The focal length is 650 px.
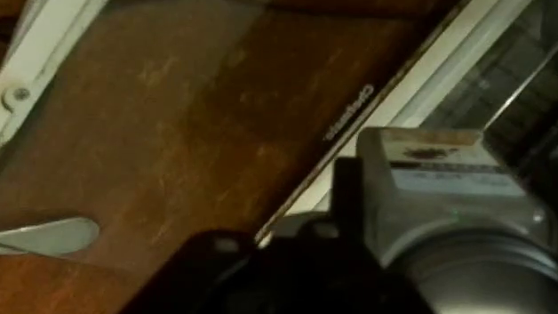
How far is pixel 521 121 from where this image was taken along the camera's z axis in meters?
0.382

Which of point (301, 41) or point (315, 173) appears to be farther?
point (315, 173)

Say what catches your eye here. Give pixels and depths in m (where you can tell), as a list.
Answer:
- spoon [44,237]: 0.369 m
- glass jar [453,187]

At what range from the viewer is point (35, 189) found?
1.143 ft

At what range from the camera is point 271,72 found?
0.342m

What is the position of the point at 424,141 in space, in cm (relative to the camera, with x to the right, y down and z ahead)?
(3.9, -0.4, 17.4)

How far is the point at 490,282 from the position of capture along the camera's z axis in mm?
127

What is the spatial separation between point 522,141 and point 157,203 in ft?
0.728

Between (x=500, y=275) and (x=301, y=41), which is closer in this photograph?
(x=500, y=275)

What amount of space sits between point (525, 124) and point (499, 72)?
0.050 meters

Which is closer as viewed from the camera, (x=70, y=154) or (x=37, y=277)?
(x=70, y=154)

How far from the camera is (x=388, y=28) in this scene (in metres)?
0.343

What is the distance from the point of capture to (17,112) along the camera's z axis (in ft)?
0.946

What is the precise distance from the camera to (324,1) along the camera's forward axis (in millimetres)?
323

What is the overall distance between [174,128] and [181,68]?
3.7 cm

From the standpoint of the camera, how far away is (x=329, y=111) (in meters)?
0.367

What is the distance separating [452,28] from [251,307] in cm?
24.7

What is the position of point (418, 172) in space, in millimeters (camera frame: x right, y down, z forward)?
(33, 4, 154)
